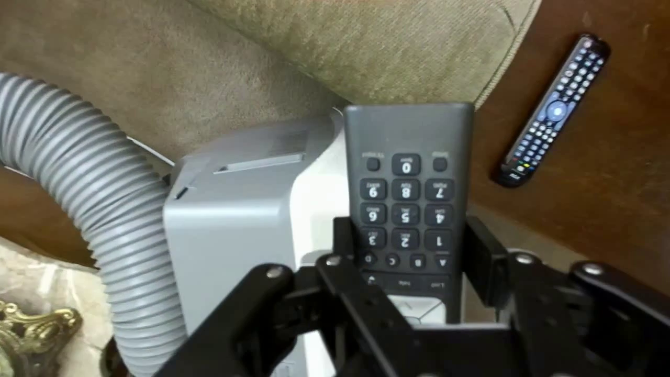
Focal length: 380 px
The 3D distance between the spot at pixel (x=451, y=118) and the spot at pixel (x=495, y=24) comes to 0.297m.
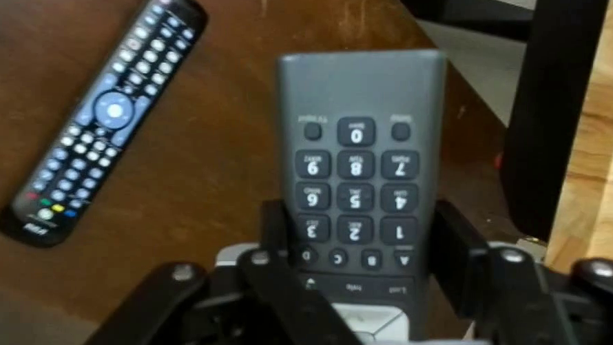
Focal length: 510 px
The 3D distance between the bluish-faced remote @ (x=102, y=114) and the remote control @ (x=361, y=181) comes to 0.251m.
